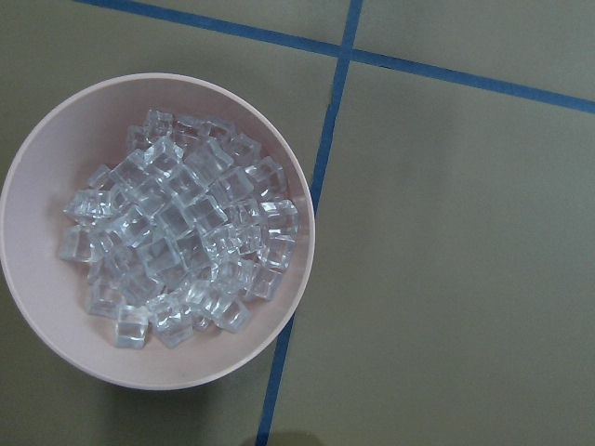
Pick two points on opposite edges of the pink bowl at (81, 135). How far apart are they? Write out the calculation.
Actual size ≈ 20.0 cm
Edge pixels: (157, 73), (157, 389)
Size in pixels = 389 − 73 = 316 px
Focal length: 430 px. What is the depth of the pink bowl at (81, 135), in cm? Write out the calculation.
Depth = focal length × actual size / size in pixels = 430 × 20.0 / 316 = 27.2 cm
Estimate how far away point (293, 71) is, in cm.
36.5
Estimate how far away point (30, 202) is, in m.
0.291
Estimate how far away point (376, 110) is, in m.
0.366
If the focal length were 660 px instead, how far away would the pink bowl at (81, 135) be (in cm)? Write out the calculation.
Depth = focal length × actual size / size in pixels = 660 × 20.0 / 316 = 41.8 cm
